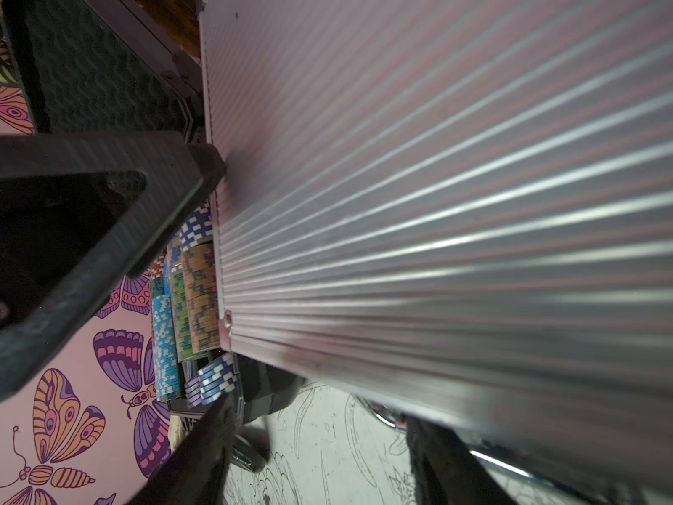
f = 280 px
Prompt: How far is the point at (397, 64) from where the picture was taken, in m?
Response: Roughly 0.062 m

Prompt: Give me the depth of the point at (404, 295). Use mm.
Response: Roughly 65 mm

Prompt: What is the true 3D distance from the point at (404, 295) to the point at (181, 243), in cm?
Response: Roughly 19.6 cm

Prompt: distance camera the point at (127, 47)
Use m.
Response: Roughly 0.206 m

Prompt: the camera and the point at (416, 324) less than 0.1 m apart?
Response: Yes

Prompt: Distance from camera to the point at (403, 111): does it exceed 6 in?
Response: No

